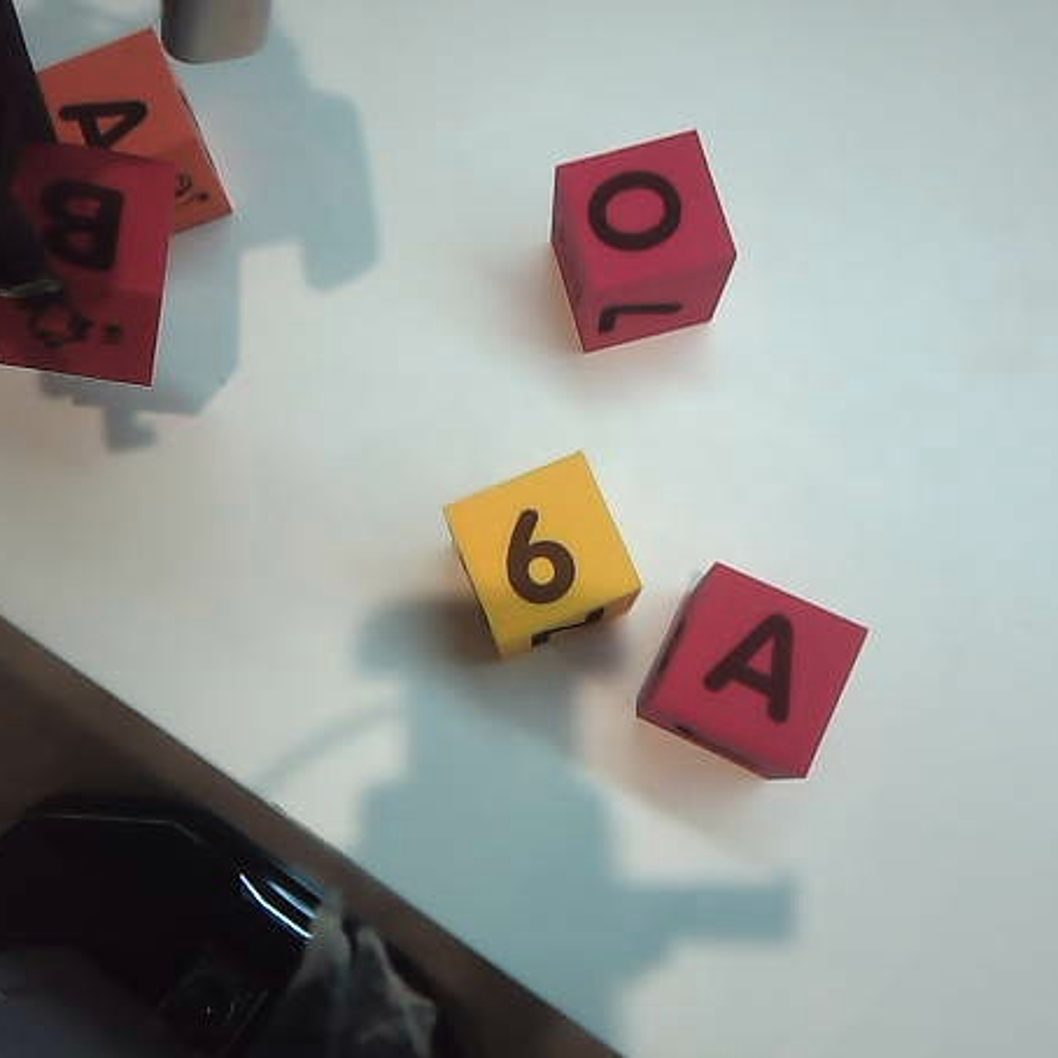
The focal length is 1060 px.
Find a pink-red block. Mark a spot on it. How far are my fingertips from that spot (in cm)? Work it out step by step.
Where the fingertips would meet: pixel (350, 968), depth ≈ 9.6 cm
Pink-red block: pixel (753, 665), depth ≈ 32.8 cm
Ahead = object depth - fingertip depth = 32.8 - 9.6 = 23.2 cm
Right of the fingertips ≈ 10.3 cm
Down from the fingertips ≈ -0.3 cm
Straight-line distance = sqrt(ahead^2 + right^2 + down^2) = sqrt(23.2^2 + 10.3^2 + (-0.3)^2) = 25.4 cm
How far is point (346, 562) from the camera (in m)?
0.40
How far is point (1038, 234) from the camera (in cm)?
40.6
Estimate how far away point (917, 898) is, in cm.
35.9
